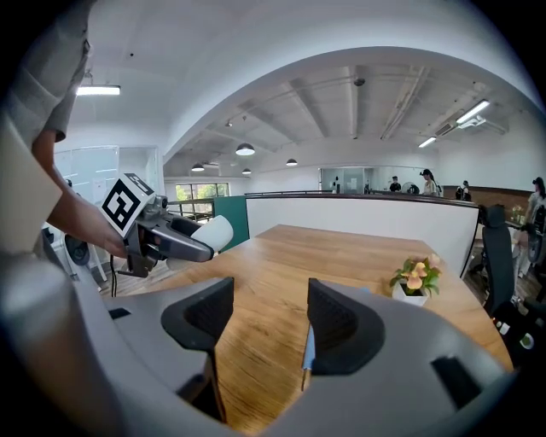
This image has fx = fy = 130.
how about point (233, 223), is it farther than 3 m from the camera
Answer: no
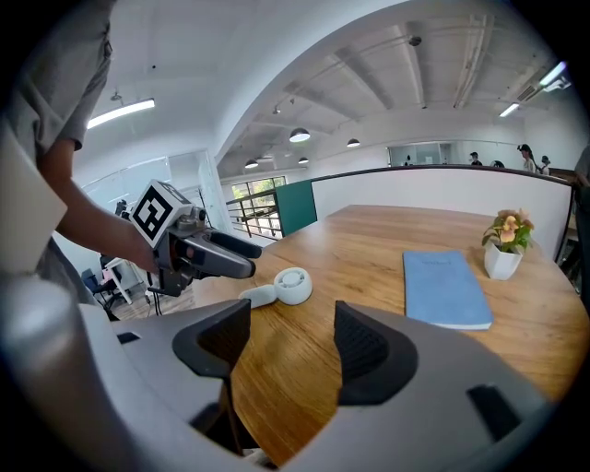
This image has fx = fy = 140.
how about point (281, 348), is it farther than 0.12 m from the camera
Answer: yes
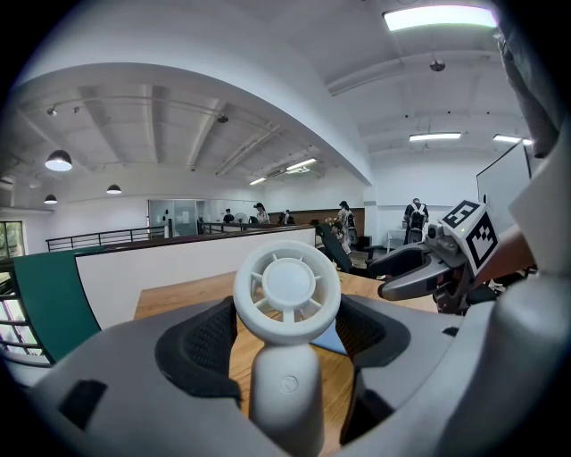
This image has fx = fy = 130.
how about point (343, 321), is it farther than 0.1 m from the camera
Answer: no
